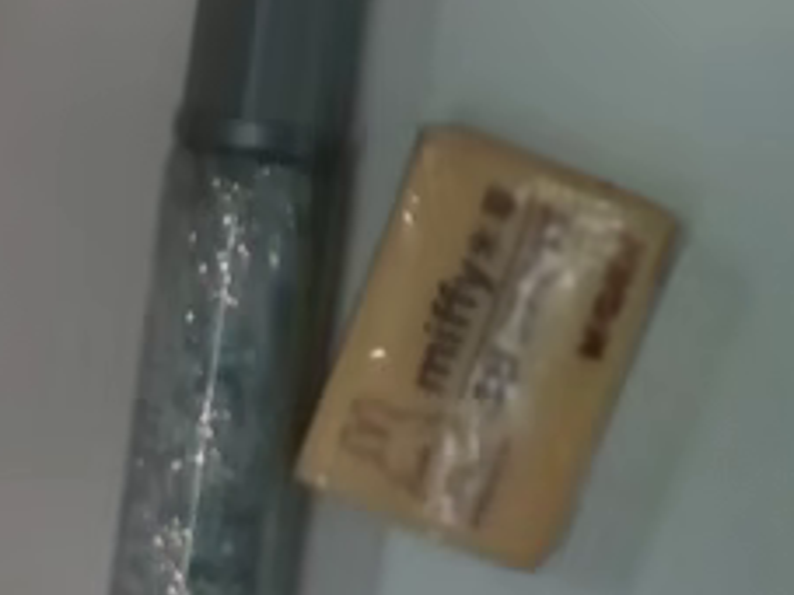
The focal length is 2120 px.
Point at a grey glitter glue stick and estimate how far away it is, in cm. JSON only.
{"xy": [250, 201], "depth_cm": 17.4}
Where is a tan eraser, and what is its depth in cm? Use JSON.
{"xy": [487, 344], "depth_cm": 17.3}
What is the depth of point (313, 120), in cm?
17.5
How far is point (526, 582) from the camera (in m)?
0.187
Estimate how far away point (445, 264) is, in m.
0.173
